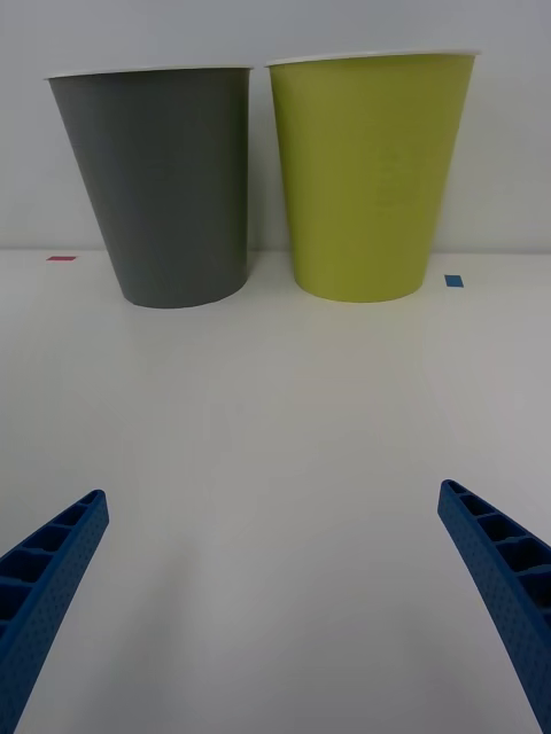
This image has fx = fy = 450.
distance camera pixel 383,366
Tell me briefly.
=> Relative to the camera, pixel 383,366 sits at a depth of 39.1 cm.
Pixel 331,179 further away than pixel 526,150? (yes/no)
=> No
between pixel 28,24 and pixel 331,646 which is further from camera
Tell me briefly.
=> In this photo, of pixel 28,24 and pixel 331,646, the more distant one is pixel 28,24.
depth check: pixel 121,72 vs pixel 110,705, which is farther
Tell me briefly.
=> Measured from the camera, the farther of pixel 121,72 and pixel 110,705 is pixel 121,72.
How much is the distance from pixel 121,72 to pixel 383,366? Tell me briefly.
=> The distance separating pixel 121,72 and pixel 383,366 is roughly 33.0 cm.
